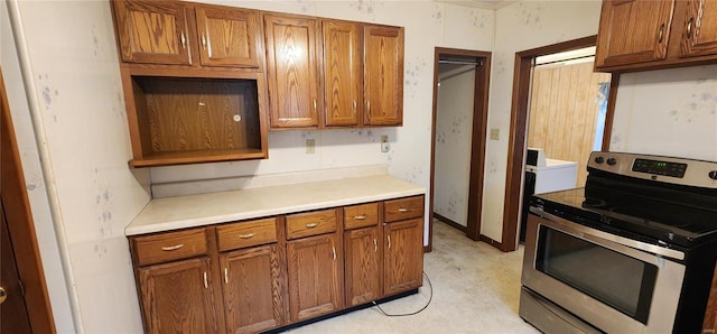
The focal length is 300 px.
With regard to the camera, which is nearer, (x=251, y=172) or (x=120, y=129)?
(x=120, y=129)

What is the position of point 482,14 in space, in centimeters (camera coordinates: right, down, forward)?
(120, -148, 293)

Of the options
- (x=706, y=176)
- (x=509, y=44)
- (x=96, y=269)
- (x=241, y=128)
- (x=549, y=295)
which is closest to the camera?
(x=96, y=269)

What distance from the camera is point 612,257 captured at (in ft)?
5.03

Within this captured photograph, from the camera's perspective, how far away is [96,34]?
1390 mm

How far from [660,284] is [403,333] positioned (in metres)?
1.37

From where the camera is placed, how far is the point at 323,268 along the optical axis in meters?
2.02

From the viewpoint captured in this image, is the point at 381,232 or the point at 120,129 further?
the point at 381,232

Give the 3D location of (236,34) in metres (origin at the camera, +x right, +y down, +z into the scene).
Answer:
(-0.74, -0.81, 1.84)

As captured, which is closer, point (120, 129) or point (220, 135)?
point (120, 129)

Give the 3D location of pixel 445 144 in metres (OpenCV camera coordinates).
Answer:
(1.09, -0.29, 3.80)

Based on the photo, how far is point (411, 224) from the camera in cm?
224

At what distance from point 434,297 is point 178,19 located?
257 centimetres

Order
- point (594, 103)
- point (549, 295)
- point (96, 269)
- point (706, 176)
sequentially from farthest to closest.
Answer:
1. point (594, 103)
2. point (549, 295)
3. point (706, 176)
4. point (96, 269)

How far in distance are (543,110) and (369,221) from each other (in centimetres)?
411

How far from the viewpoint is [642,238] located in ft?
4.55

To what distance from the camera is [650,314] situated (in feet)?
4.57

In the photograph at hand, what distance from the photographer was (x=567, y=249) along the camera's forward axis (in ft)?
5.70

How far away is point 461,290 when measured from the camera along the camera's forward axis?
8.18ft

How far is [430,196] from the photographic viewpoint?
3029 mm

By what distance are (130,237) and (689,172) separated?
291 cm

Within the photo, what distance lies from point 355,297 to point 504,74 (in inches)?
96.6

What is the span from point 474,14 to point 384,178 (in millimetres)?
1833
